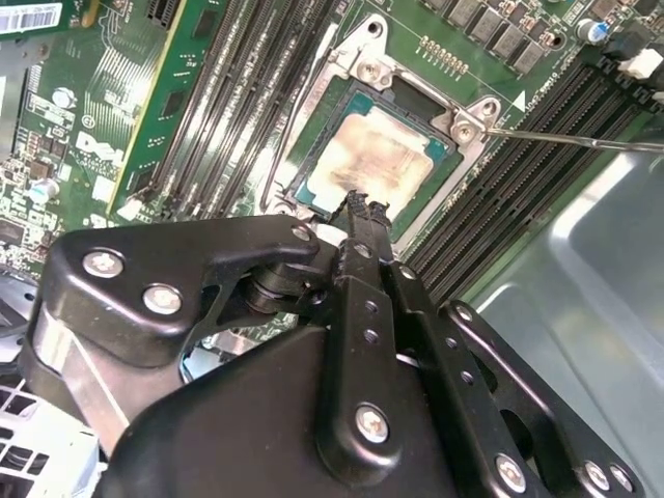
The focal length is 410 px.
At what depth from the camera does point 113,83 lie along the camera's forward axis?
159 millimetres

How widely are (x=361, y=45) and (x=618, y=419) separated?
0.158 m

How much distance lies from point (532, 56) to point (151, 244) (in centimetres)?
14.8

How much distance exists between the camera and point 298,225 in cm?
11.6

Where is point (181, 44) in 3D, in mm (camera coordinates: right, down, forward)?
(-47, -63, 128)

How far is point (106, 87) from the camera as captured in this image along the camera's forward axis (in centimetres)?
16.0

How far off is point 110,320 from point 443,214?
0.159 meters

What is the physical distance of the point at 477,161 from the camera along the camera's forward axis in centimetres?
17.8

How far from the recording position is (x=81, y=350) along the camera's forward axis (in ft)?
0.208

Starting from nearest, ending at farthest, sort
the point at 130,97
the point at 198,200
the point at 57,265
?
the point at 57,265 < the point at 130,97 < the point at 198,200

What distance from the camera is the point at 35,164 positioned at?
0.172m

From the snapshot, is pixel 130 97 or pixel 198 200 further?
pixel 198 200

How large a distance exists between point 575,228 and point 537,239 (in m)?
0.017

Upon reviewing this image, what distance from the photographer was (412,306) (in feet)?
0.353

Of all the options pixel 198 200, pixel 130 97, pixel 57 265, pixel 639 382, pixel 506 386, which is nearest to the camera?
pixel 57 265

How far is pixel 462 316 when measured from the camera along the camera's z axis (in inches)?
4.55

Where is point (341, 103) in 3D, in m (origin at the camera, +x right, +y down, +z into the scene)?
(0.005, -0.057, 0.162)

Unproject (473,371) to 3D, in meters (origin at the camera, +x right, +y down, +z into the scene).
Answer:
(0.031, 0.027, 0.089)

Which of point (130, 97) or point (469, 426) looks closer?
point (469, 426)

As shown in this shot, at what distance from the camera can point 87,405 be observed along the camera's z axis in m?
0.064

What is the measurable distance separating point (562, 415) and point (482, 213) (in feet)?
0.357

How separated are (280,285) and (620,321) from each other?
128mm

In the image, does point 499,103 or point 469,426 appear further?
point 499,103
